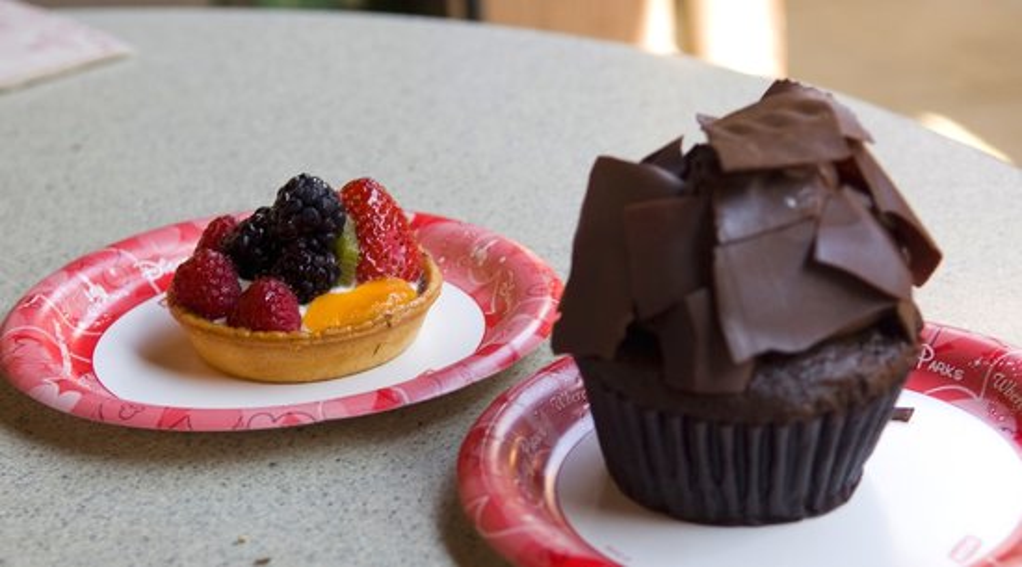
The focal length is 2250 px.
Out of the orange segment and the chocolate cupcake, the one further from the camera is the orange segment.
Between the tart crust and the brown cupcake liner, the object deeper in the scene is the tart crust.
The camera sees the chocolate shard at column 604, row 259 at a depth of 57.6 cm.
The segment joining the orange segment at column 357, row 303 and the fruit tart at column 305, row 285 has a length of 1.7 cm.
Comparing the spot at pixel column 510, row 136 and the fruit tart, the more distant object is the spot at pixel column 510, row 136.
